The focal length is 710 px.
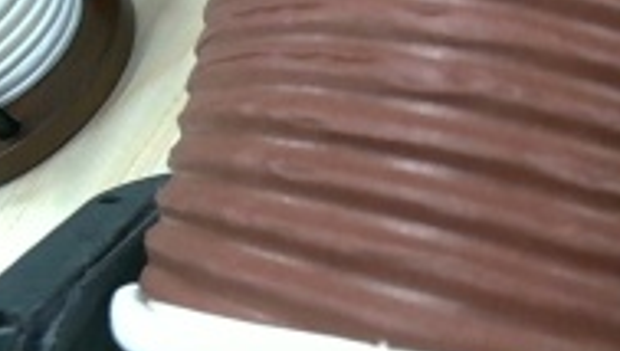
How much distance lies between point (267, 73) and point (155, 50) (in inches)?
8.02

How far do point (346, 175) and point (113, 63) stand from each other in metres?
0.212

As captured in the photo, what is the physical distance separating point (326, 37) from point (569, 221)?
0.024 meters

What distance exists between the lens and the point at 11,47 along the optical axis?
0.238 m

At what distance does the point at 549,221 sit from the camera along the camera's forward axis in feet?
0.159

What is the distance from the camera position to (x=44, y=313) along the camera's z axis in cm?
7.1

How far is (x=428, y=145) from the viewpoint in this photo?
51 mm

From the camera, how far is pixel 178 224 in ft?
0.218

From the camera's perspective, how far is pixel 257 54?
0.063 meters

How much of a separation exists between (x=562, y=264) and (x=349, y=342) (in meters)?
0.016

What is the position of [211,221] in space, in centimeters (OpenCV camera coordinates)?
(-0.8, 0.4, 6.1)

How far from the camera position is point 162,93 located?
24.4 cm

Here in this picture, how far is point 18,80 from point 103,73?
0.025 meters

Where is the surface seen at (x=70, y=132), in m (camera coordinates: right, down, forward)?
(-0.076, -0.014, 0.245)

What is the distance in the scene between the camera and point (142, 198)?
0.297 ft

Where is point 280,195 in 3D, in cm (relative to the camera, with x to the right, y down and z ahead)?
(-0.2, 0.2, 5.7)

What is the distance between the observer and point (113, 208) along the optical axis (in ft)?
0.292
